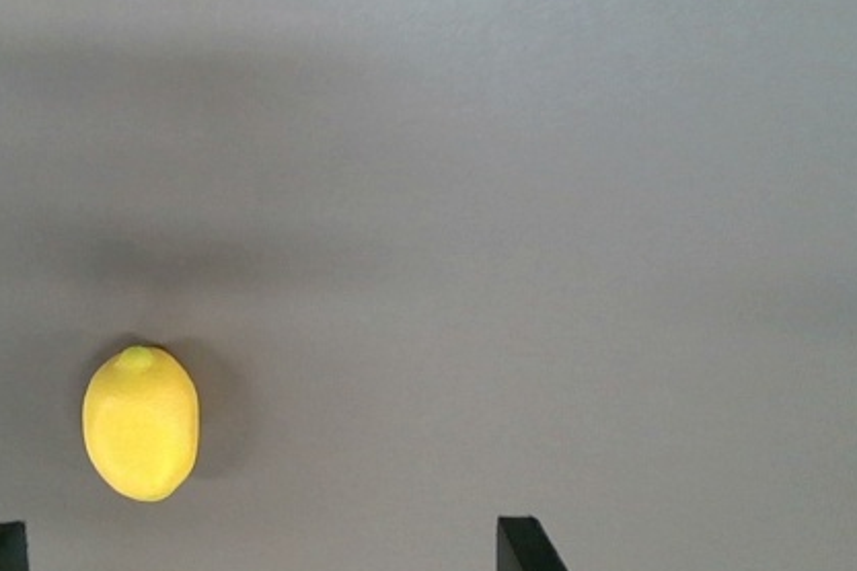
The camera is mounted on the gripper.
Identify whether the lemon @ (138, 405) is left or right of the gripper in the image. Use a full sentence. To reach the lemon @ (138, 405), the hand has to go left.
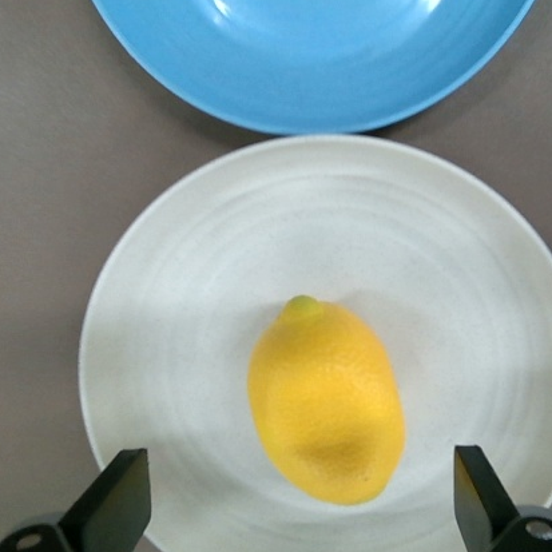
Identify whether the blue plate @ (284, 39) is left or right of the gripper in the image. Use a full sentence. To reach the blue plate @ (284, 39), the hand has to go left.
